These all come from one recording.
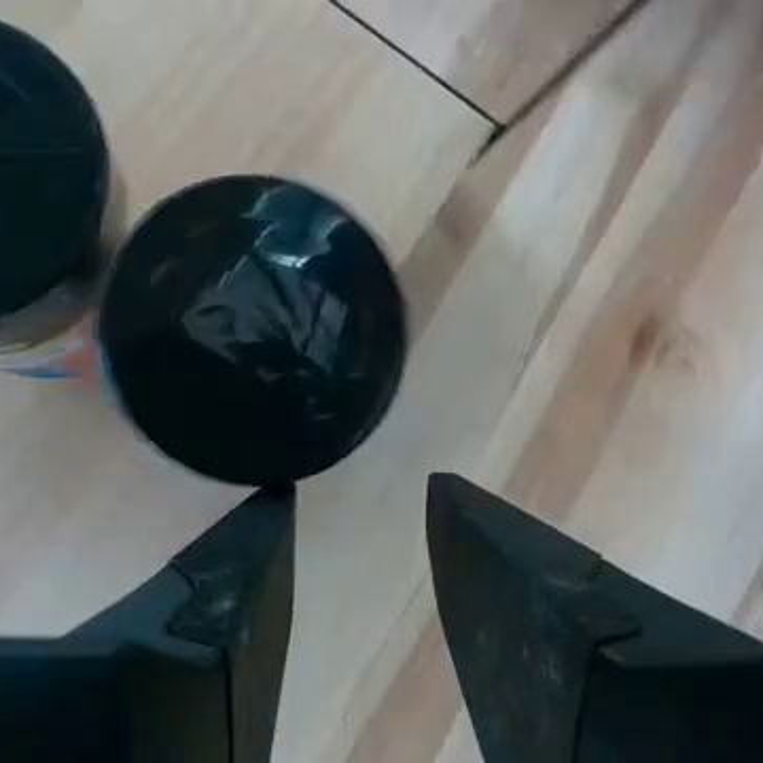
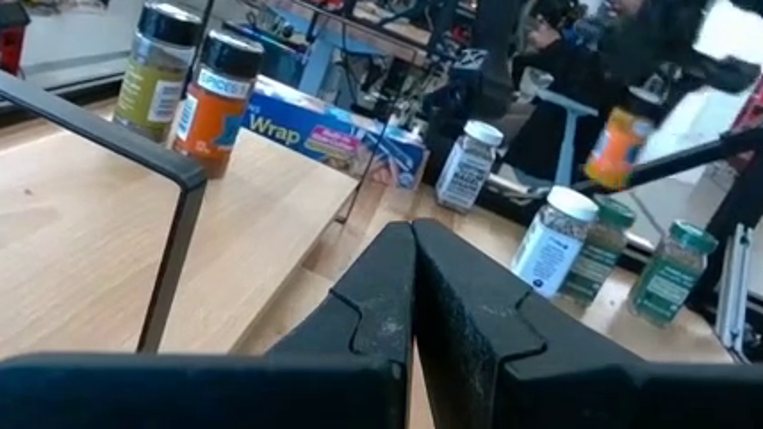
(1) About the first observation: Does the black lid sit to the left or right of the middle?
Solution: left
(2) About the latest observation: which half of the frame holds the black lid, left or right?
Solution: left
